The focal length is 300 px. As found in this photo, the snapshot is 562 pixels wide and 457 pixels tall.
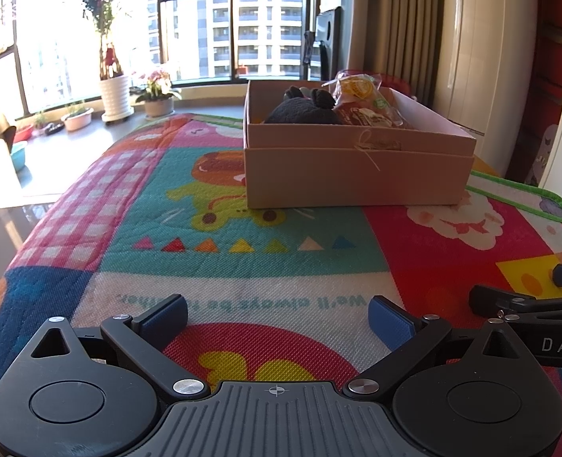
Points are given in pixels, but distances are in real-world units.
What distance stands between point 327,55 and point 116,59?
1864 mm

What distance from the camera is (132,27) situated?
6.664ft

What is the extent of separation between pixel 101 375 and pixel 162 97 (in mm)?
2569

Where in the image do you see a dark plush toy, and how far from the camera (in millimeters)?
(303,111), 222 millimeters

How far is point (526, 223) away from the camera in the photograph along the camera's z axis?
8.97 inches

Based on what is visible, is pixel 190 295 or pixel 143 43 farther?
pixel 143 43

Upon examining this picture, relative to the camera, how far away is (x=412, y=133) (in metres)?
0.202

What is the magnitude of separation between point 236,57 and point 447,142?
2.690 meters

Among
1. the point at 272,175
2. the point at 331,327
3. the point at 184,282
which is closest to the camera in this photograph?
the point at 331,327

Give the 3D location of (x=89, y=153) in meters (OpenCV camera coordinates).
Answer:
(-1.350, -0.534, 1.744)

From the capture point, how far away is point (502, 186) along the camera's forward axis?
0.287 metres

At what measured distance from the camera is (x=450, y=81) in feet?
2.464

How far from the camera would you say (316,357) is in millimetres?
132

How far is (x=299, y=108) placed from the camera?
226 mm

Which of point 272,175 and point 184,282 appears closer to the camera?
point 184,282

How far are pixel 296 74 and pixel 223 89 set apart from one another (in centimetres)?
69.2

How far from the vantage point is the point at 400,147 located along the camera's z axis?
0.207 metres

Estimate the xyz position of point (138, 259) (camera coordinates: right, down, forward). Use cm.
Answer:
(-9.3, 2.1, 17.9)
